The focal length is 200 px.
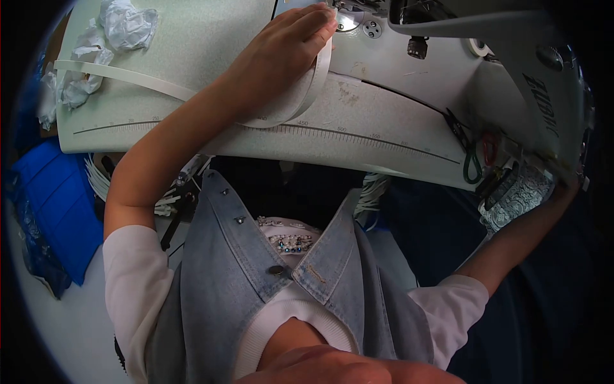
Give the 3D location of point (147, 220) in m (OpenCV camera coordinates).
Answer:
(-0.223, 0.039, 0.207)

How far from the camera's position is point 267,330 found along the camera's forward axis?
16.3 centimetres

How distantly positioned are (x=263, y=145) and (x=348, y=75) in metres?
0.135

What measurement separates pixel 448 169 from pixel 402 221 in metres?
0.674

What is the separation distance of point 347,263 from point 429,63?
0.948ft

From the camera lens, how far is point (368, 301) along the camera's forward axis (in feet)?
0.636

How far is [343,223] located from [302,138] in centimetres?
12.5

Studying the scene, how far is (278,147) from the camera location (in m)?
0.242

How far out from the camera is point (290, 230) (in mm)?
282

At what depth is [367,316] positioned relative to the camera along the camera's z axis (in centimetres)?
17.9

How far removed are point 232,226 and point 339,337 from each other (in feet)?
0.616

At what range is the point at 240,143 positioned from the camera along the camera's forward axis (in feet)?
0.766

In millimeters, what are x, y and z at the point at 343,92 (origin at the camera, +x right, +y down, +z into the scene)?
(44, -119, 210)

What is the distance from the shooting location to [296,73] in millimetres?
150

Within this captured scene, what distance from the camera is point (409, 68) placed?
191 millimetres

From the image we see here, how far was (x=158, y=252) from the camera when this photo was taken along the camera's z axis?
0.545 ft

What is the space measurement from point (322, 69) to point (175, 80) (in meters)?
0.177

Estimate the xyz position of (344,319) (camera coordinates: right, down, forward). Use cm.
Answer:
(3.9, 12.9, 16.8)
